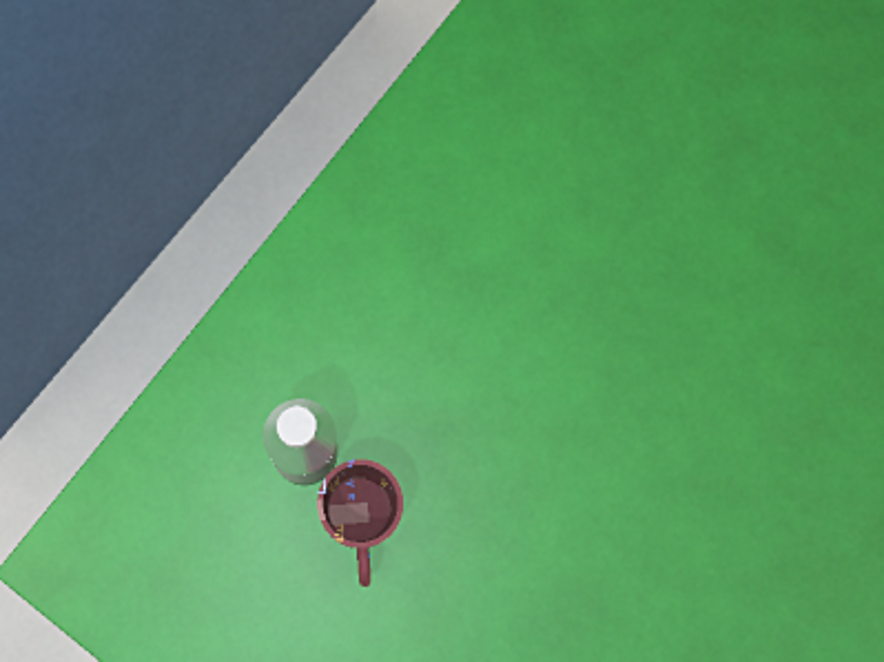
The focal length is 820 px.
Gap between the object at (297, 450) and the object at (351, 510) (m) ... 0.006
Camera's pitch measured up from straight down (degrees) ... 18
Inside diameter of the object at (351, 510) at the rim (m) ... 0.063
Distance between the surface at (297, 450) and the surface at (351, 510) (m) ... 0.135
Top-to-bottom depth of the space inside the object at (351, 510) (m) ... 0.073
